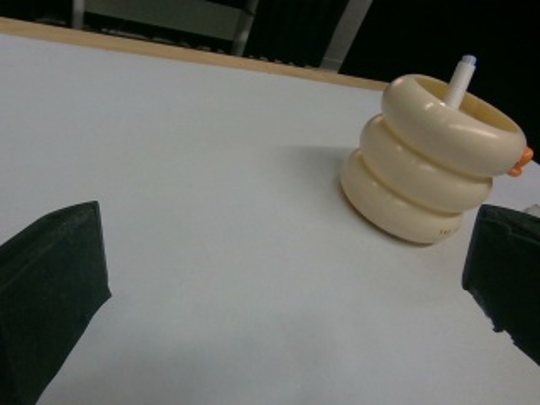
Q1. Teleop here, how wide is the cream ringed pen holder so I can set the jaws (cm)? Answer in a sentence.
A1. The cream ringed pen holder is roughly 9.7 cm across.

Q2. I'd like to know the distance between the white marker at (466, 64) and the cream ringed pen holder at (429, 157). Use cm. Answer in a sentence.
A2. The white marker at (466, 64) and the cream ringed pen holder at (429, 157) are 8.7 cm apart.

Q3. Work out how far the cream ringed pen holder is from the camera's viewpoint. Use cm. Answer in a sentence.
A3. Along the camera's viewing axis, the cream ringed pen holder is 24.1 cm out.

